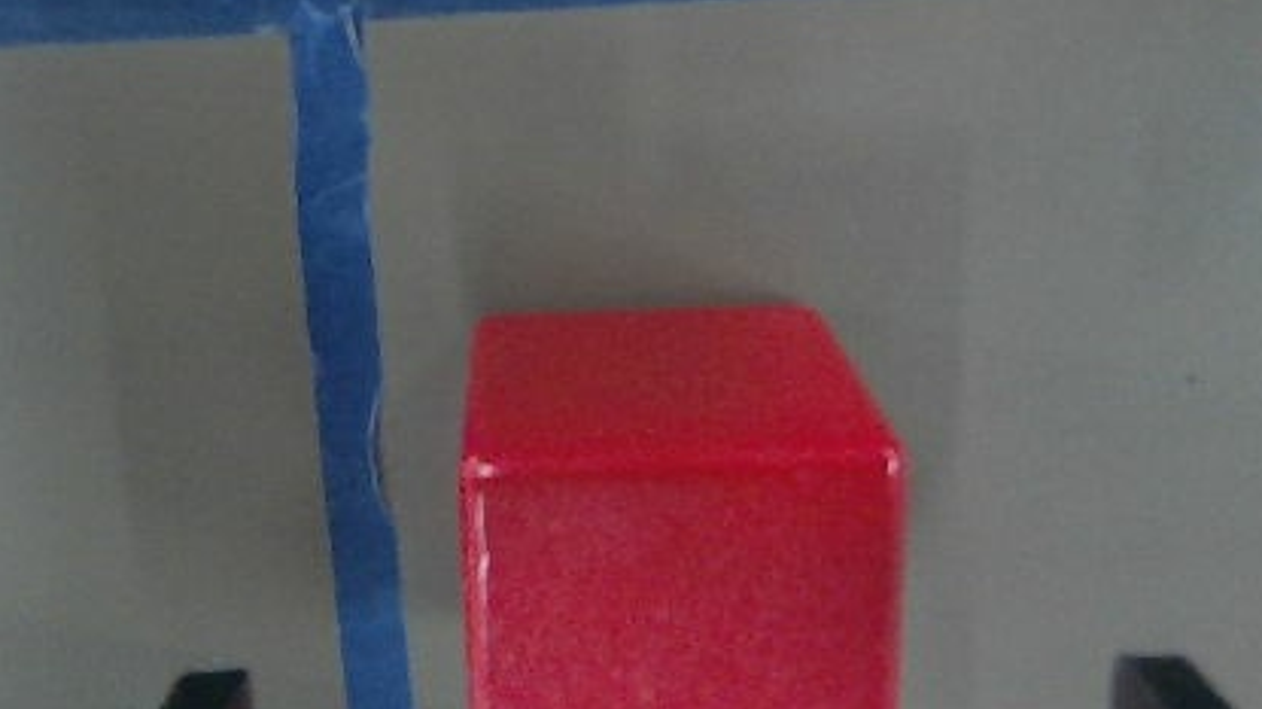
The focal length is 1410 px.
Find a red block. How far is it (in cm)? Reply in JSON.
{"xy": [679, 476], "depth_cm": 15.3}
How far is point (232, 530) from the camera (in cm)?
20.5
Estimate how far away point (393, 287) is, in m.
0.196
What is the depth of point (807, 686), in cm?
15.9
